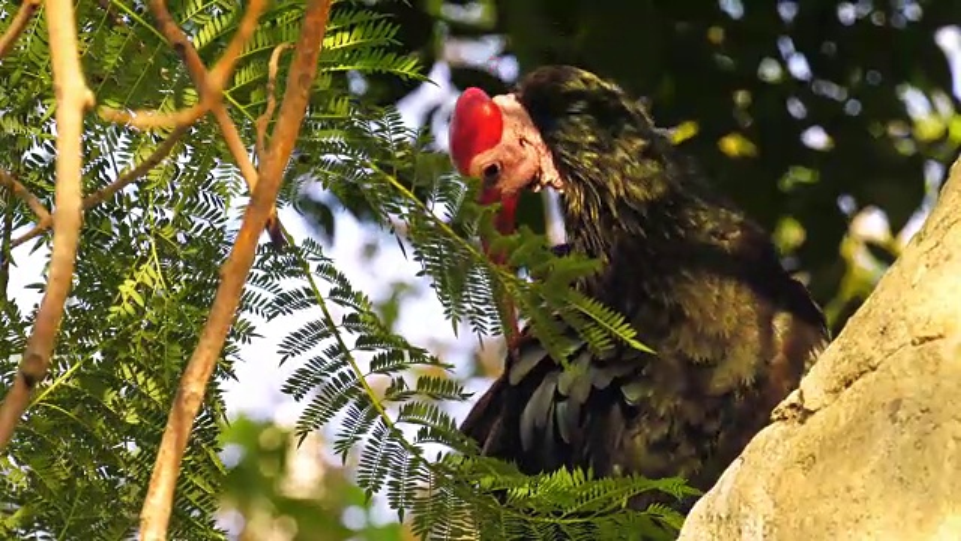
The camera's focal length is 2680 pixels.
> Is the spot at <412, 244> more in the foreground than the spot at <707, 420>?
Yes.
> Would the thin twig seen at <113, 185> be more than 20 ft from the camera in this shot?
No.
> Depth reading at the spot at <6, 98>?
~9.5 ft.
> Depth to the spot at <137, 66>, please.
~9.0 ft.
